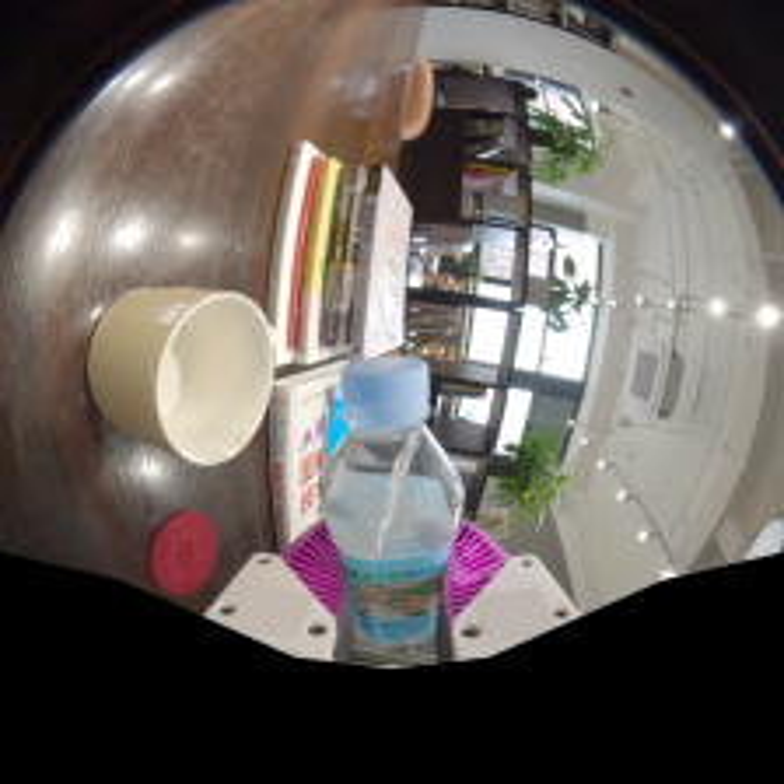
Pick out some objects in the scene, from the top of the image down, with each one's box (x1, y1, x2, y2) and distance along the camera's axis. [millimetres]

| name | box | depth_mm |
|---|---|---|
| book | [266, 140, 322, 368] | 250 |
| book | [298, 158, 346, 364] | 275 |
| book | [350, 164, 413, 357] | 330 |
| book | [322, 164, 368, 346] | 299 |
| green plant | [546, 256, 595, 332] | 1490 |
| cream ceramic cup | [88, 287, 273, 466] | 175 |
| book | [270, 360, 343, 550] | 316 |
| dark shelf | [430, 360, 504, 388] | 1576 |
| dark shelf | [434, 416, 486, 455] | 1685 |
| green plant | [497, 427, 567, 525] | 1592 |
| red round coaster | [150, 511, 217, 595] | 185 |

